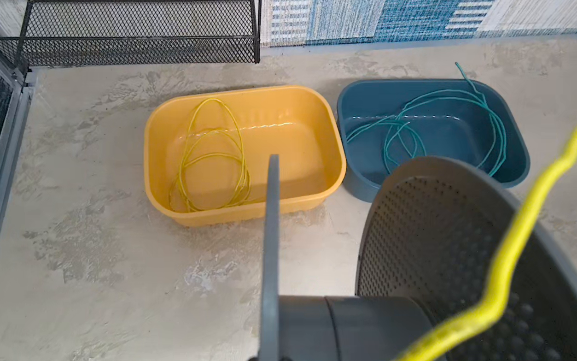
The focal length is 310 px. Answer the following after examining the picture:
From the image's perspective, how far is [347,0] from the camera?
1.794 ft

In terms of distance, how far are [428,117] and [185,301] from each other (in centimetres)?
44.5

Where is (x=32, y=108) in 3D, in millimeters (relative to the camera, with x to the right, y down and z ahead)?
(-395, -103, 462)

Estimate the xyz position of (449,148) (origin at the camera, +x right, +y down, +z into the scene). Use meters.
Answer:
(0.247, -0.045, 0.495)

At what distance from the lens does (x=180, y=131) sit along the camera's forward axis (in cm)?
44.5

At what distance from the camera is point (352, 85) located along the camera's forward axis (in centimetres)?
44.7

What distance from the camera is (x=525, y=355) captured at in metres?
0.074

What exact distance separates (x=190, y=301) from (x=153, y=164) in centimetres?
16.4

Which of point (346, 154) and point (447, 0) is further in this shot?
point (447, 0)

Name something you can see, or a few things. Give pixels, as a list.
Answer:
- yellow cable [519,239]

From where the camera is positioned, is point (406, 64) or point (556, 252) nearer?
point (556, 252)

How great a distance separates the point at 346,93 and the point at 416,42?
28.2 cm

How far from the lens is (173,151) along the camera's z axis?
1.444 ft

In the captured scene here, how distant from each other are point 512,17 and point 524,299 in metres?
0.739

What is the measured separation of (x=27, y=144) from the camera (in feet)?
1.425

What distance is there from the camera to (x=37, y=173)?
0.415 m

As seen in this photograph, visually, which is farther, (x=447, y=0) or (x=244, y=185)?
(x=447, y=0)

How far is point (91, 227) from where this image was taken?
1.276 feet
